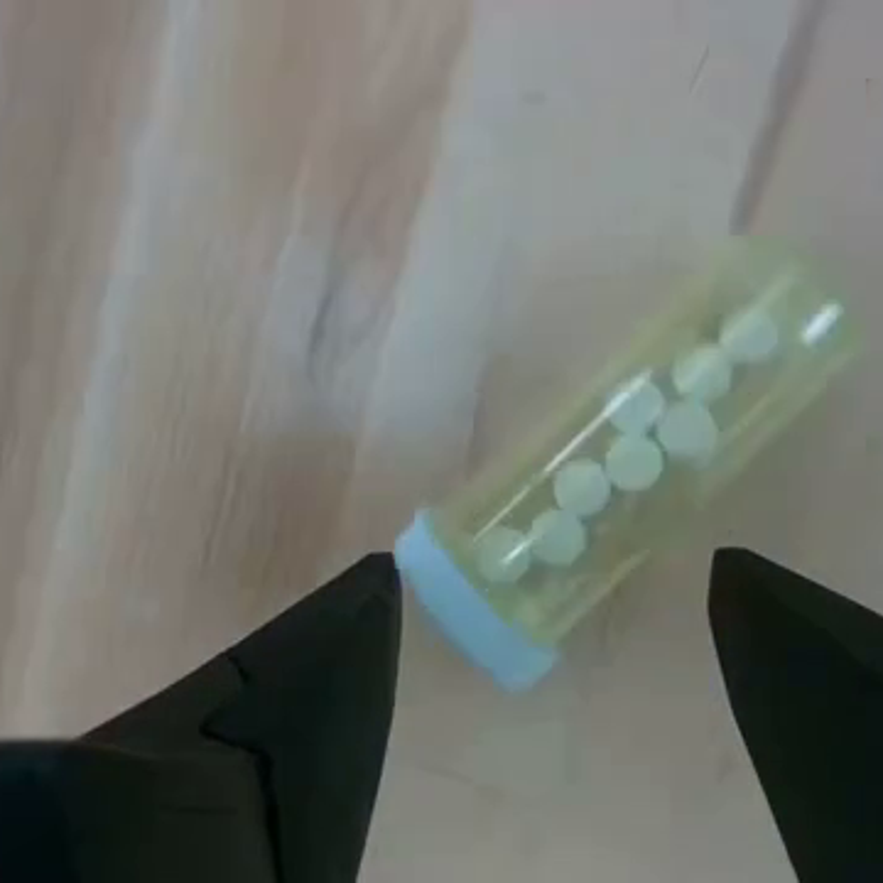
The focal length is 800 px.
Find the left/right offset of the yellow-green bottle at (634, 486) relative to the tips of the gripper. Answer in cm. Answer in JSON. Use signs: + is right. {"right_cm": 1.1}
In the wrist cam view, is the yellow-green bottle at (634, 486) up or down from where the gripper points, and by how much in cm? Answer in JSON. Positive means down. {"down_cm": -1.3}
